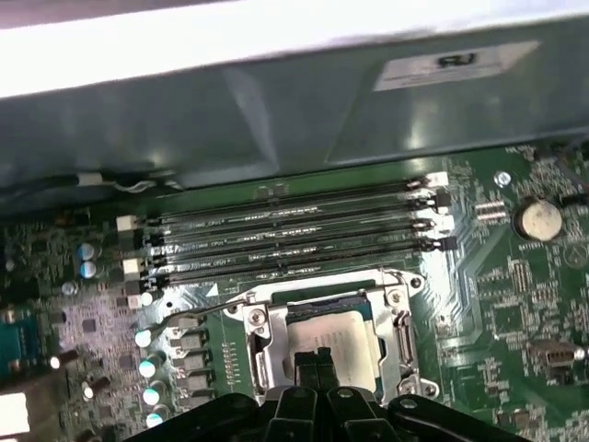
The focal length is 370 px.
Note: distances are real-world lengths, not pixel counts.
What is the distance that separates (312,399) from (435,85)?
0.293 feet

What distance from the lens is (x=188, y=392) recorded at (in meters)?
0.184

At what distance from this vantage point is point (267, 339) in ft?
0.599

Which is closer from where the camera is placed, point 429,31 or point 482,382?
point 429,31

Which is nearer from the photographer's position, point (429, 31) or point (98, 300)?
point (429, 31)

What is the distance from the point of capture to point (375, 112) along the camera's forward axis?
105 millimetres

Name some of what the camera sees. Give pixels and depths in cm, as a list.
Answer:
- cpu cover (259, 343): 18.3 cm

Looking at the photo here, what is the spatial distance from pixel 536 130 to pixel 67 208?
0.755 ft

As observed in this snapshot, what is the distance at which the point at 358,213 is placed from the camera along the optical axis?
184 mm

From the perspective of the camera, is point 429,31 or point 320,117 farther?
point 320,117

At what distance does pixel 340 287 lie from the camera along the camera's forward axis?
0.605 feet

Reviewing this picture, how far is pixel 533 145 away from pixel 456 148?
4.4 centimetres

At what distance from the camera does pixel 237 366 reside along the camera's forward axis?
0.186 m

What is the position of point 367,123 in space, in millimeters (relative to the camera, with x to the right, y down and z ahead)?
(24, -32, 115)

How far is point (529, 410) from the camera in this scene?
18.6 cm

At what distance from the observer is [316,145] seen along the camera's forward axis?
137mm

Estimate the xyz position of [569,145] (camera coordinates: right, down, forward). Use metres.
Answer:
(0.141, -0.041, 0.184)
